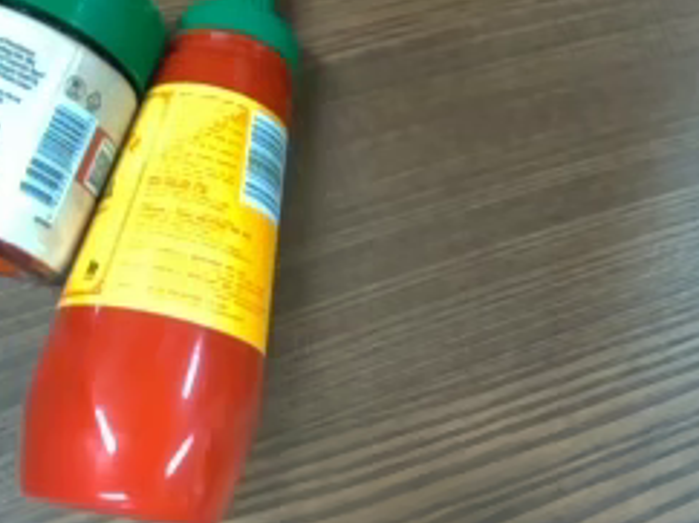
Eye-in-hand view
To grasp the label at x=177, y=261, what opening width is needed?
roughly 4.7 cm
